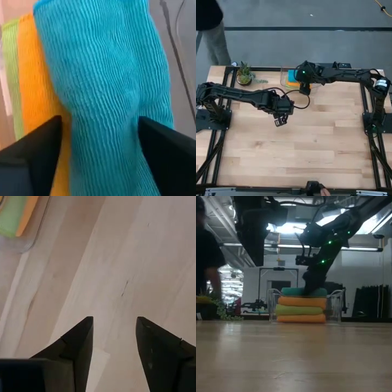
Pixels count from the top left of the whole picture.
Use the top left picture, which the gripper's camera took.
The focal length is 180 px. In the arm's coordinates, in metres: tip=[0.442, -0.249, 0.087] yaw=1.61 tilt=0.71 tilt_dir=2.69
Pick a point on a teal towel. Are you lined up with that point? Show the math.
Teal towel: pixel (96, 76)
Going straight down, the gripper lands at: (98, 128)
Gap right in the image ~ -0.012 m
Gap up in the image ~ 0.023 m
Image right, in the arm's axes = (cos(yaw), sin(yaw)) = (cos(1.61), sin(1.61)) = (-0.039, 0.999)
Image up, in the arm's axes = (-sin(yaw), cos(yaw)) = (-0.999, -0.039)
Move = gap right * image right + gap up * image up = -0.012 * (-0.039, 0.999) + 0.023 * (-0.999, -0.039) = (-0.023, -0.013) m
Goal = tip + move = (0.442, -0.249) + (-0.023, -0.013) = (0.419, -0.262) m
Distance to move = sqrt((-0.023)**2 + (-0.013)**2) = 0.026 m
Lined up (within 0.02 m)? 0.026 >= 0.02, so no
